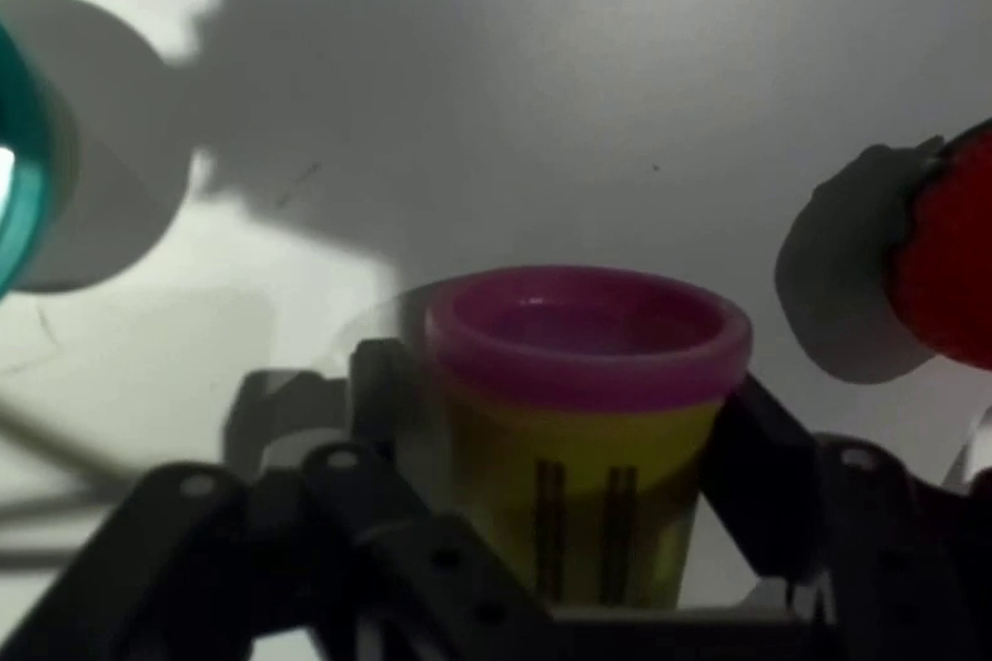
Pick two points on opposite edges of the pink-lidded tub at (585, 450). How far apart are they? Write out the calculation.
Physical size ≈ 3.9 cm
Opposite edges: (443, 412), (701, 455)
Size in pixels = √((701 − 443)² + (455 − 412)²) = 262 px
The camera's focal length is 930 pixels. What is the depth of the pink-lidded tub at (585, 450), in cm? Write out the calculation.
Distance from the camera = focal length × physical size ÷ size in pixels = 930 × 3.9 ÷ 262 = 13.8 cm
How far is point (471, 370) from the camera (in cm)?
13.6
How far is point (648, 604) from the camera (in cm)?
14.5
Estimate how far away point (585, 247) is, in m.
0.178
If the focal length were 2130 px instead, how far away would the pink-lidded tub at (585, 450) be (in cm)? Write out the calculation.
Distance from the camera = focal length × physical size ÷ size in pixels = 2130 × 3.9 ÷ 262 = 31.7 cm
